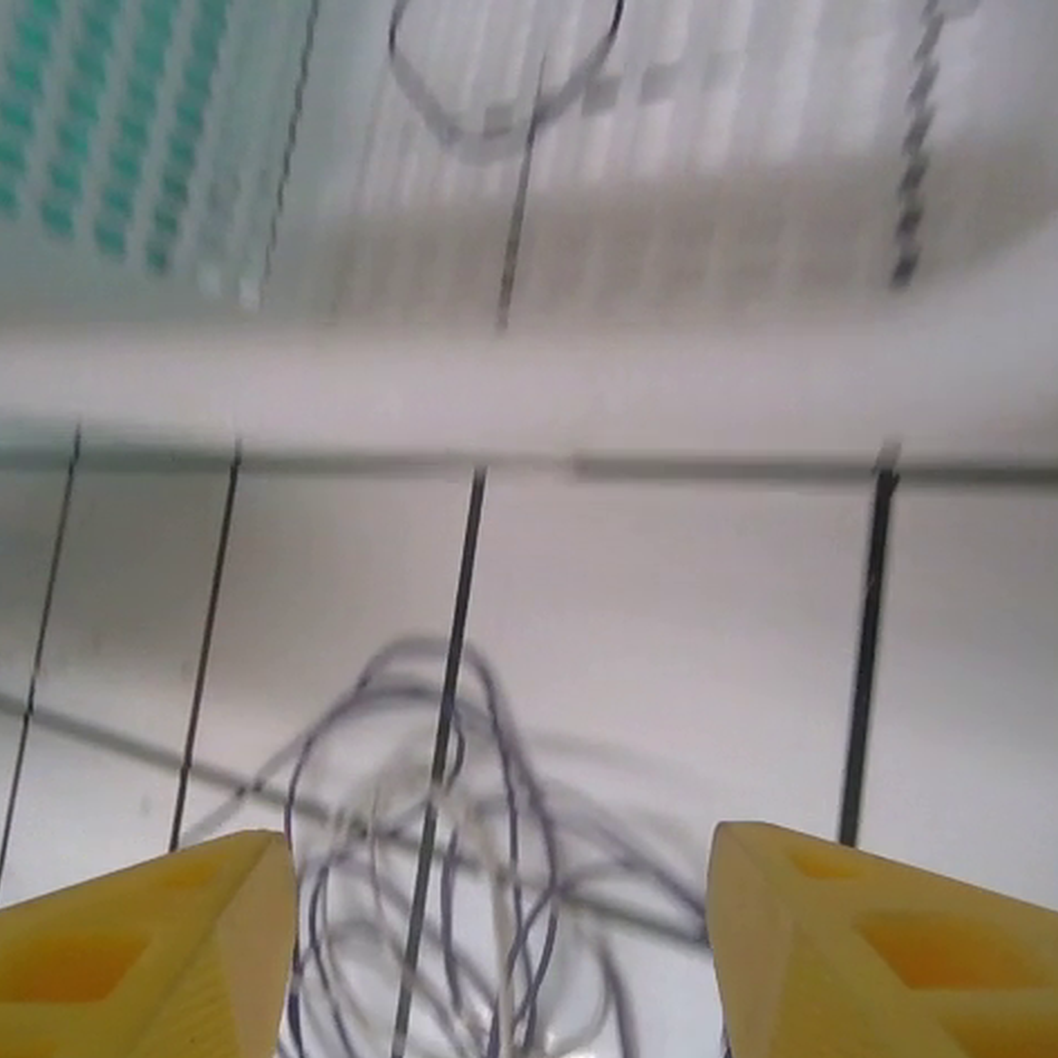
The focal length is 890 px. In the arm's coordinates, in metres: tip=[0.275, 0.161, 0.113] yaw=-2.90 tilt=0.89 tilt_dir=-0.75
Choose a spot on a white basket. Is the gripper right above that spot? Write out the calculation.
White basket: pixel (810, 224)
Where the gripper would land: (791, 816)
Error right in the image ≈ 0.019 m
Error up in the image ≈ 0.122 m
Image right, in the arm's axes = (cos(yaw), sin(yaw)) = (cos(-2.90), sin(-2.90)) = (-0.971, -0.239)
Image up, in the arm's axes = (-sin(yaw), cos(yaw)) = (0.239, -0.971)
Move = error right × image right + error up × image up = 0.019 × (-0.971, -0.239) + 0.122 × (0.239, -0.971) = (0.011, -0.123) m
New position = tip + move = (0.275, 0.161) + (0.011, -0.123) = (0.286, 0.038) m
Distance to move = √(0.011² + (-0.123)²) = 0.123 m
Lined up (within 0.02 m)? 0.123 ≥ 0.02, so no
